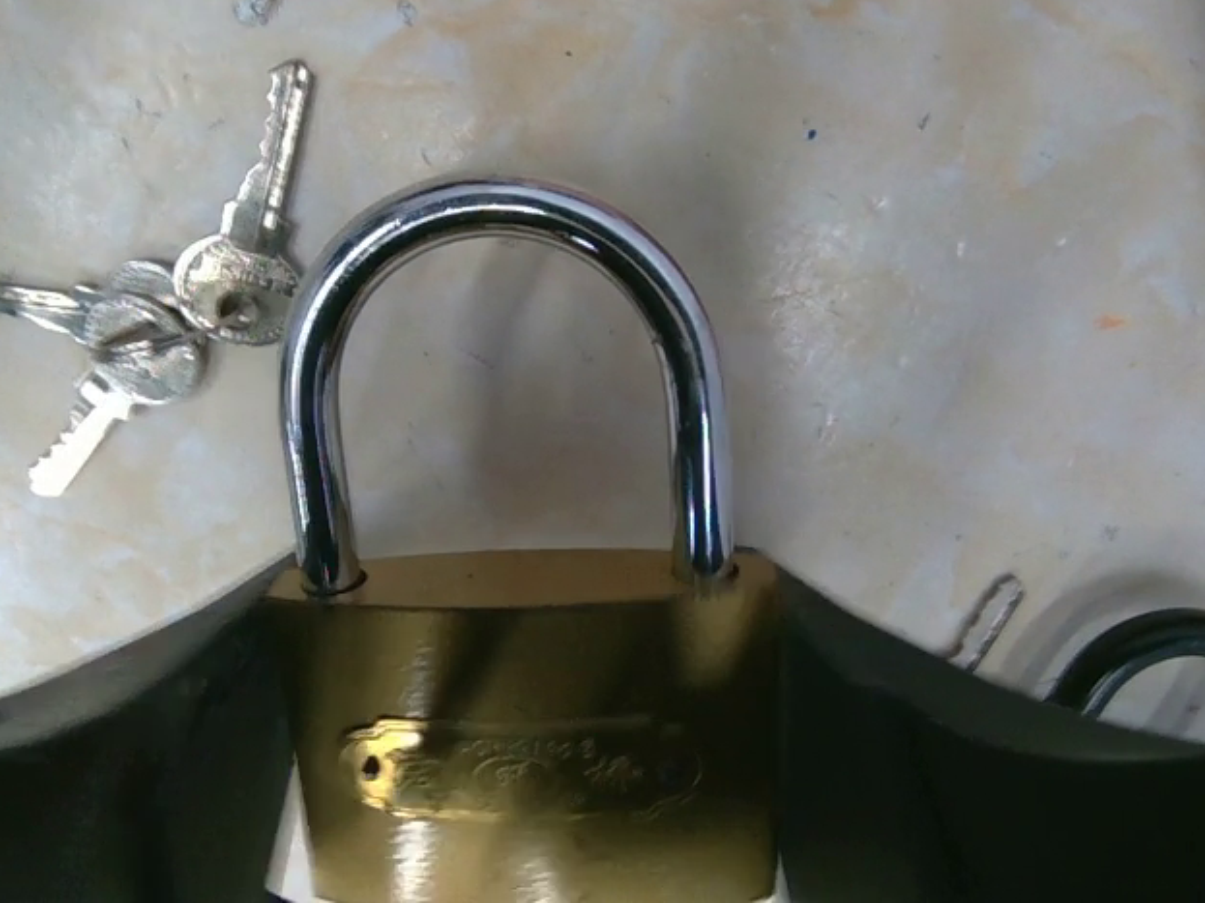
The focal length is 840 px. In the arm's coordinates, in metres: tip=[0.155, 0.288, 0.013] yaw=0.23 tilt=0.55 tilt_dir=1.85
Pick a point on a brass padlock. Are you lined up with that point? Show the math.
Brass padlock: pixel (534, 689)
Where the gripper would land: (533, 560)
Error right in the image ≈ 0.003 m
Error up in the image ≈ 0.008 m (measured parallel to the ground, though from here the point appears below the landing spot)
Image right, in the arm's axes = (cos(yaw), sin(yaw)) = (cos(0.23), sin(0.23)) = (0.974, 0.228)
Image up, in the arm's axes = (-sin(yaw), cos(yaw)) = (-0.228, 0.974)
Move = error right × image right + error up × image up = 0.003 × (0.974, 0.228) + 0.008 × (-0.228, 0.974) = (0.001, 0.008) m
Goal = tip + move = (0.155, 0.288) + (0.001, 0.008) = (0.156, 0.296) m
Distance to move = √(0.001² + 0.008²) = 0.008 m
Lined up (within 0.02 m)? 0.008 < 0.02, so yes
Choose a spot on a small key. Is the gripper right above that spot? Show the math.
Small key: pixel (233, 273)
Where the gripper would land: (533, 560)
Error right in the image ≈ -0.047 m
Error up in the image ≈ 0.049 m
Image right, in the arm's axes = (cos(yaw), sin(yaw)) = (cos(0.23), sin(0.23)) = (0.974, 0.228)
Image up, in the arm's axes = (-sin(yaw), cos(yaw)) = (-0.228, 0.974)
Move = error right × image right + error up × image up = -0.047 × (0.974, 0.228) + 0.049 × (-0.228, 0.974) = (-0.057, 0.037) m
Goal = tip + move = (0.155, 0.288) + (-0.057, 0.037) = (0.098, 0.325) m
Distance to move = √((-0.057)² + 0.037²) = 0.068 m
Lined up (within 0.02 m)? 0.068 ≥ 0.02, so no
